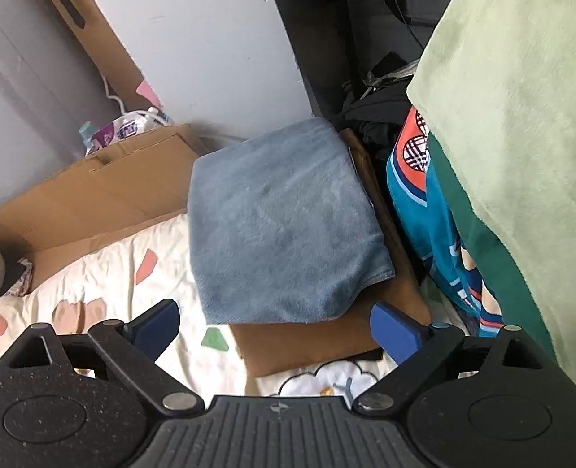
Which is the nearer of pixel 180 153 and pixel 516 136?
pixel 516 136

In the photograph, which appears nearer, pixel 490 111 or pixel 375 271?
pixel 490 111

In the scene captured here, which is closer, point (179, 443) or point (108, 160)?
point (179, 443)

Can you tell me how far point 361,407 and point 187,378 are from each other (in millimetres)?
550

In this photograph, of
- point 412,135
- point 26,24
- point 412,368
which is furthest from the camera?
point 26,24

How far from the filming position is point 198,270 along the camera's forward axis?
0.446 metres

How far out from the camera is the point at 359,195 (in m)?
0.463

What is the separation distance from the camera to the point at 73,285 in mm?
733

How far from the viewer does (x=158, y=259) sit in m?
0.687

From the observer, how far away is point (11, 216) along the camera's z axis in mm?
746

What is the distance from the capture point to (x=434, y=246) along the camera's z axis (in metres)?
0.407

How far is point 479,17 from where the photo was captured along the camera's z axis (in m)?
0.169

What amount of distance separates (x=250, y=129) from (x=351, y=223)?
29.2 centimetres

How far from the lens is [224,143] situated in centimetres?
63.0

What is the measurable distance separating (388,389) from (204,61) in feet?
1.784

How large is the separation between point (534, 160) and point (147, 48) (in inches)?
20.76

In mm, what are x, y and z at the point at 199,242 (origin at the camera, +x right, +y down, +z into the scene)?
(-126, 12, 467)

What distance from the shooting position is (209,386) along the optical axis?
0.510m

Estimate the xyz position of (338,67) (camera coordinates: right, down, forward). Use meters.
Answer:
(0.128, -0.416, 0.763)

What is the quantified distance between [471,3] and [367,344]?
410 millimetres

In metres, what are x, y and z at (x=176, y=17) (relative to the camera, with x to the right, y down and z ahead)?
(-0.166, -0.324, 0.407)

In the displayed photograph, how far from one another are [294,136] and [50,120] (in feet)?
1.967

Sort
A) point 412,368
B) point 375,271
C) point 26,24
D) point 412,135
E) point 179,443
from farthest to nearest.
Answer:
point 26,24 → point 375,271 → point 412,135 → point 412,368 → point 179,443
